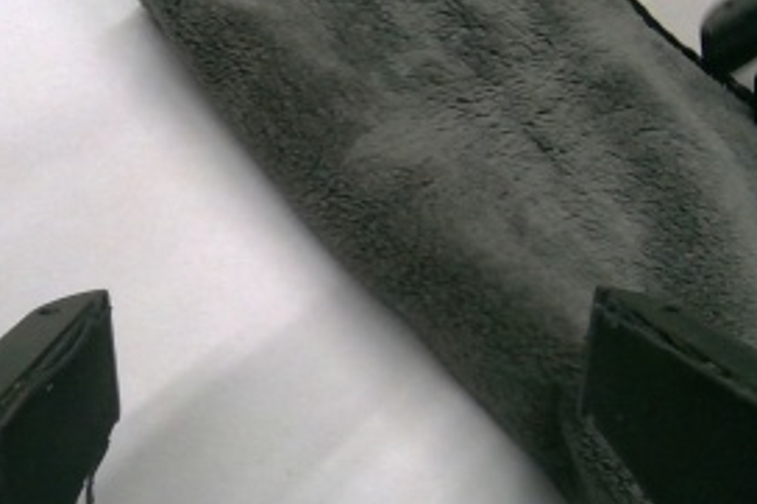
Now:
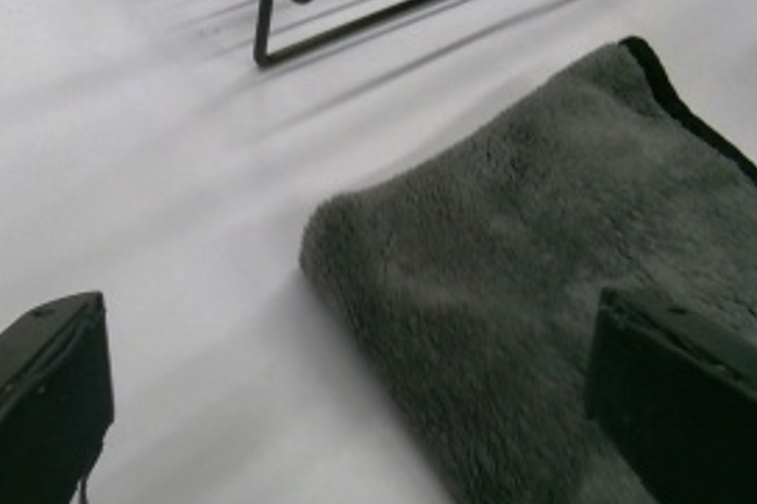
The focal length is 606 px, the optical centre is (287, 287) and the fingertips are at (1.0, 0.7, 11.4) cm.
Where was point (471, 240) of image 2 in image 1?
out of view
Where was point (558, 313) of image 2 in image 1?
[369, 24]
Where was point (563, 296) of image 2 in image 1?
[373, 7]
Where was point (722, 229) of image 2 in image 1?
out of view
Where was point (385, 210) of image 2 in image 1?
out of view
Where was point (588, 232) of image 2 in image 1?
out of view
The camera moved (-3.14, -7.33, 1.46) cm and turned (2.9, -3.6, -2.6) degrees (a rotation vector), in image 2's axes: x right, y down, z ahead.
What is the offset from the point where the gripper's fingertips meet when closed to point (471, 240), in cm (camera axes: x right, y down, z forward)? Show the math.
In image 1: out of view, so can't triangulate
Depth by eye ≈ 16.8 cm
Right of the camera = (x - centre x) * depth / focal length = (471 - 287) * 16.8 / 606 = 5.1 cm
Down from the camera = (y - centre y) * depth / focal length = (240 - 287) * 16.8 / 606 = -1.3 cm
Offset = (right, down, depth) - fingertips = (5.1, -1.3, 16.8) - (1.0, 0.7, 11.4) = (4.1, -2.0, 5.4) cm
Is that point where the fingertips would close? no
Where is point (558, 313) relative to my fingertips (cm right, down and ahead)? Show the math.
In image 1: (369, 24)
Lens distortion: small
With the camera's turn undone = (369, 24) rotated by (-2.9, 3.6, 2.6) degrees = (417, 62)
Disparity in y = 62 - 313 = -251 px
Pixels from centre = 62 - 287 = -225 px
Depth = (focal length * move down - pixels from centre * move ahead) / disparity = (606 * (-7.33) - (-225) * 1.46) / (-251) = (-4441.98 - (-328.5)) / (-251) = -4113.48 / (-251) = 16.4 cm
Right of the camera = (x - centre x) * depth / focal length = (558 - 287) * 16.4 / 606 = 7.3 cm
Down from the camera = (y - centre y) * depth / focal length = (313 - 287) * 16.4 / 606 = 0.7 cm
Offset = (right, down, depth) - fingertips = (7.3, 0.7, 16.4) - (1.0, 0.7, 11.4) = (6.3, 0.0, 5.0) cm
Is that point where the fingertips would close? no
